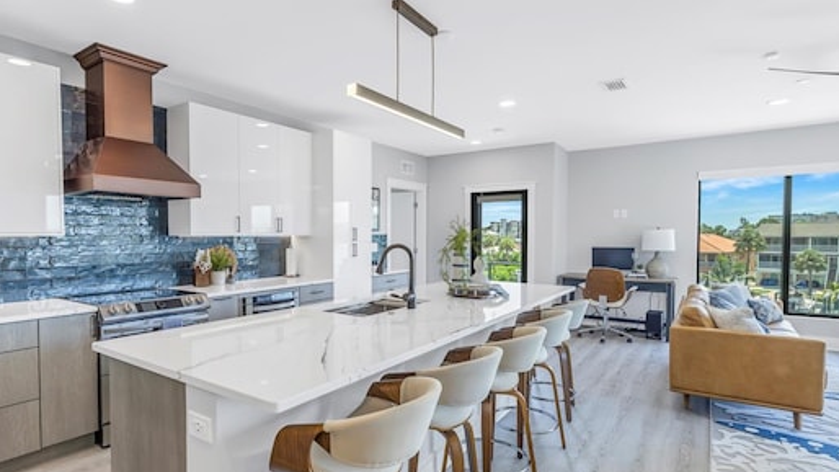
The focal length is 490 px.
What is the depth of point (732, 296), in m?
4.875
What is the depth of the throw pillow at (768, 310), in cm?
476.2
